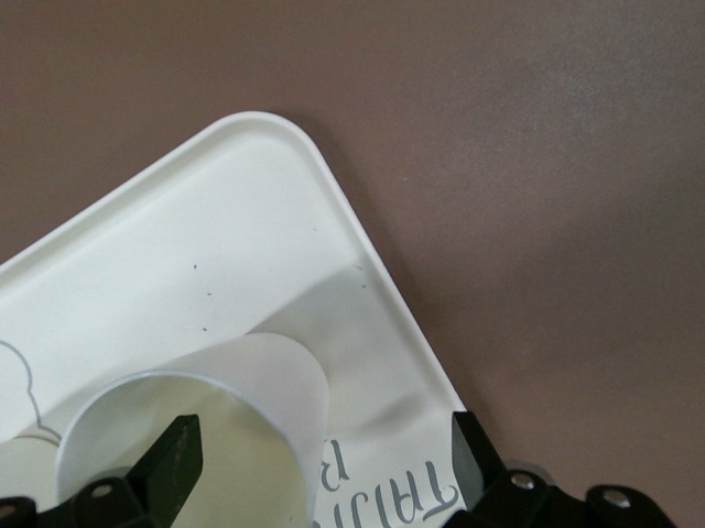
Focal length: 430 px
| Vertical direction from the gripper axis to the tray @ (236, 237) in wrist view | Up |
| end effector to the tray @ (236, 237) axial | 40 mm |
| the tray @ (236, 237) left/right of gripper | Left |
